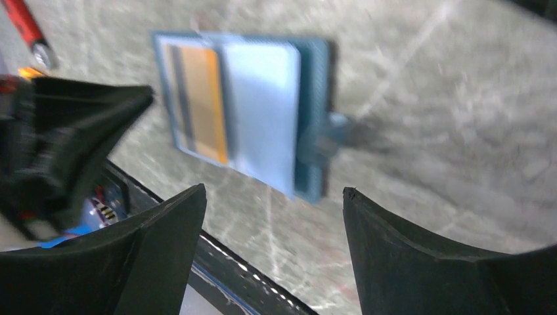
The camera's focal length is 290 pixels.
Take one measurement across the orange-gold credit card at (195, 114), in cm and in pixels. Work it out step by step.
True span ~ 8.7 cm
Edges: (189, 47), (200, 156)
Span in pixels = sqrt((200 - 189)**2 + (156 - 47)**2) = 110 px
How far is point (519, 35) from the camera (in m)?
0.107
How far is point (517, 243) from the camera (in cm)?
13.6
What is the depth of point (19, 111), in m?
0.173
